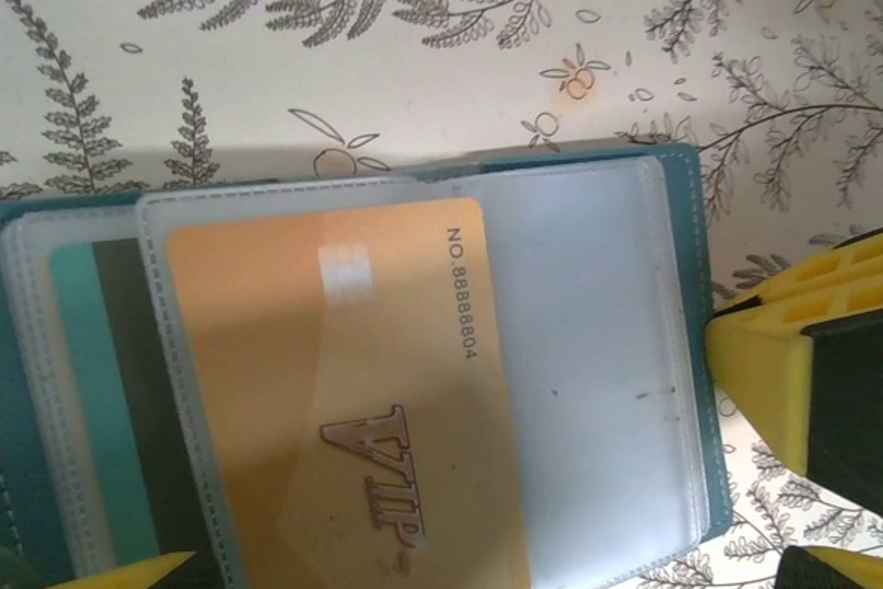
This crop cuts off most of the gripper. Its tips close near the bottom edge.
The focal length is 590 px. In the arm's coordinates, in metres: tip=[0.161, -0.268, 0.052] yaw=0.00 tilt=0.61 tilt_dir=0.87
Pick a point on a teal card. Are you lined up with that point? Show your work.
Teal card: at (109, 408)
Where the gripper would land if lowered straight down: (453, 542)
Offset right in the picture ~ -0.057 m
Offset up in the picture ~ 0.028 m
Picture right, in the arm's axes = (cos(yaw), sin(yaw)) = (cos(0.00), sin(0.00)) = (1.000, 0.000)
Picture up, in the arm's axes = (-sin(yaw), cos(yaw)) = (0.000, 1.000)
Move = offset right * picture right + offset up * picture up = -0.057 * (1.000, 0.000) + 0.028 * (0.000, 1.000) = (-0.057, 0.028) m
New position = tip + move = (0.161, -0.268) + (-0.057, 0.028) = (0.104, -0.240) m
Distance to move = sqrt((-0.057)**2 + 0.028**2) = 0.064 m
Lined up (within 0.02 m)? 0.064 >= 0.02, so no
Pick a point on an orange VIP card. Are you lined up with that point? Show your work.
Orange VIP card: at (347, 452)
Where the gripper would land if lowered straight down: (453, 542)
Offset right in the picture ~ -0.020 m
Offset up in the picture ~ 0.019 m
Picture right, in the arm's axes = (cos(yaw), sin(yaw)) = (cos(0.00), sin(0.00)) = (1.000, 0.000)
Picture up, in the arm's axes = (-sin(yaw), cos(yaw)) = (0.000, 1.000)
Move = offset right * picture right + offset up * picture up = -0.020 * (1.000, 0.000) + 0.019 * (0.000, 1.000) = (-0.020, 0.019) m
New position = tip + move = (0.161, -0.268) + (-0.020, 0.019) = (0.141, -0.249) m
Distance to move = sqrt((-0.020)**2 + 0.019**2) = 0.028 m
Lined up (within 0.02 m)? 0.028 >= 0.02, so no
